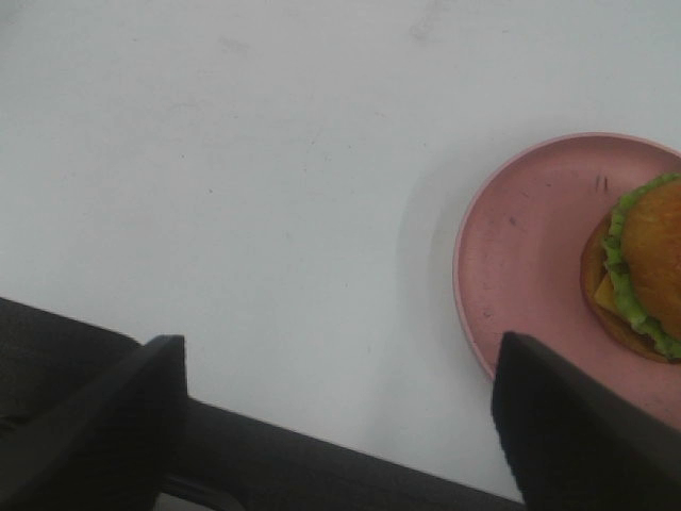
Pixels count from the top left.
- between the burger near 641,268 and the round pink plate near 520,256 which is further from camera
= round pink plate
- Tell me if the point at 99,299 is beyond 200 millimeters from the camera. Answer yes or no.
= yes
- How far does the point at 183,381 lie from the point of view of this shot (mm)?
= 119
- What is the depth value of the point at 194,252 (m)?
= 0.350
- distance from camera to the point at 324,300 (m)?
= 0.342
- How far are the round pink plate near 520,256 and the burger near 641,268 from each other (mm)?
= 79
